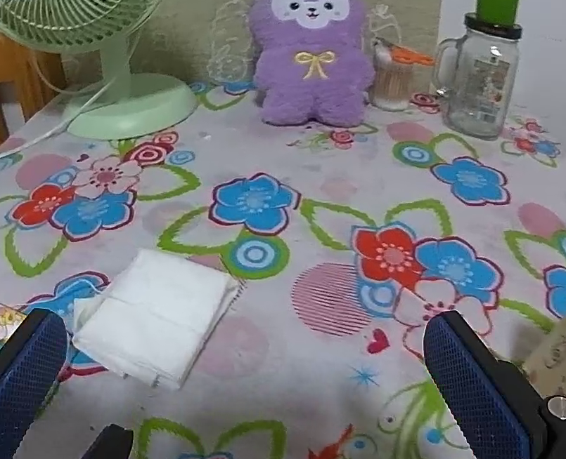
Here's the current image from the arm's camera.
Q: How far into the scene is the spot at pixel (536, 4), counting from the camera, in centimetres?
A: 50.2
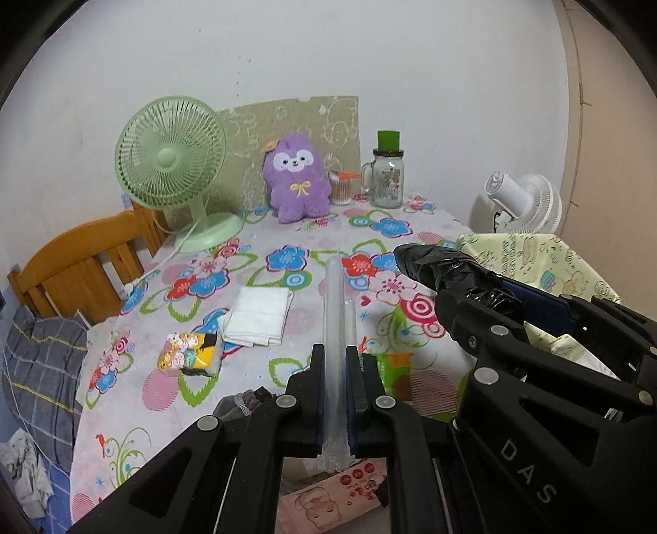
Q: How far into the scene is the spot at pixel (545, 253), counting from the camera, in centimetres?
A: 26.9
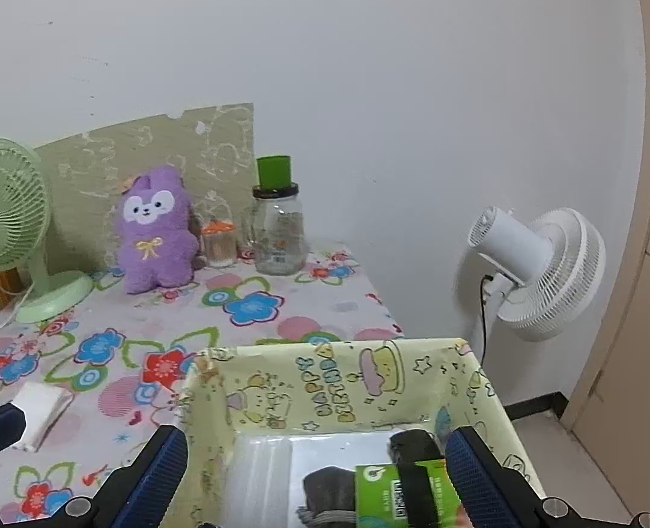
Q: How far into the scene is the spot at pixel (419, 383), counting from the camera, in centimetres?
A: 26.2
